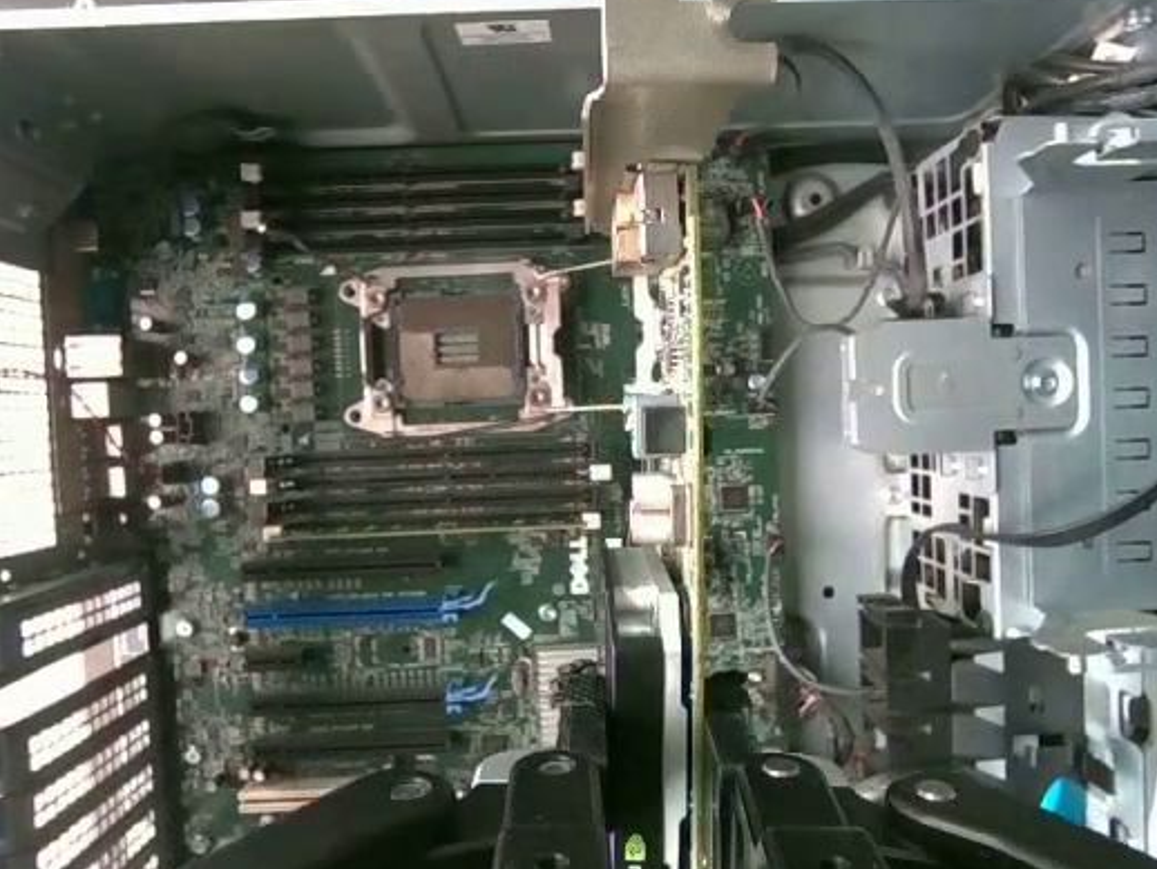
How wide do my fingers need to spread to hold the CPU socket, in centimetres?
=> 8.5
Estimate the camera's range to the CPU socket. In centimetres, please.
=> 39.4
